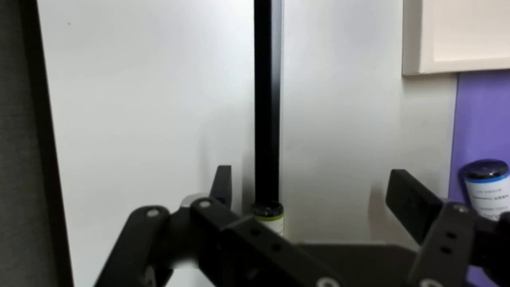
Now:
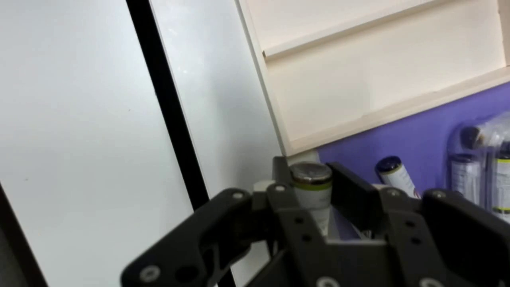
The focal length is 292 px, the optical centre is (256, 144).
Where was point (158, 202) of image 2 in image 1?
[213, 100]
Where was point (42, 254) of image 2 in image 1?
[64, 126]
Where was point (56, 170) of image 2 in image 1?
[106, 22]
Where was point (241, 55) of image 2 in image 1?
out of view
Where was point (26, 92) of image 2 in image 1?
out of view
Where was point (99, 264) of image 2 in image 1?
[123, 160]
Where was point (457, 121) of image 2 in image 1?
out of view
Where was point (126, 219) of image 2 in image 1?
[169, 111]
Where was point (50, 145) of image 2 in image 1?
out of view
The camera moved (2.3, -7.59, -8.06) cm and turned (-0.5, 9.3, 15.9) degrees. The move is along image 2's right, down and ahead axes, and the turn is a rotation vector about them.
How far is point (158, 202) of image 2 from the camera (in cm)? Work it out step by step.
Same point in image 1: (213, 100)
Lens distortion: small
With the camera's turn undone = (213, 100) rotated by (0.5, -9.3, -15.9) degrees = (152, 116)
Parallax in y = 116 - 202 = -86 px
Pixels from centre = 116 - 144 = -28 px
Depth = (focal length * move down - pixels from centre * move ahead) / parallax = (292 * (-7.59) - (-28) * (-8.06)) / (-86) = (-2216.28 - 225.68) / (-86) = -2441.96 / (-86) = 28.4 cm
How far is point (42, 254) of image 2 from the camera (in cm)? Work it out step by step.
Same point in image 1: (64, 126)
Lens distortion: small
With the camera's turn undone = (64, 126) rotated by (0.5, -9.3, -15.9) degrees = (-10, 189)
Parallax in y = 189 - 254 = -65 px
Pixels from centre = 189 - 144 = 45 px
Depth = (focal length * move down - pixels from centre * move ahead) / parallax = (292 * (-7.59) - 45 * (-8.06)) / (-65) = (-2216.28 - (-362.7)) / (-65) = -1853.58 / (-65) = 28.5 cm
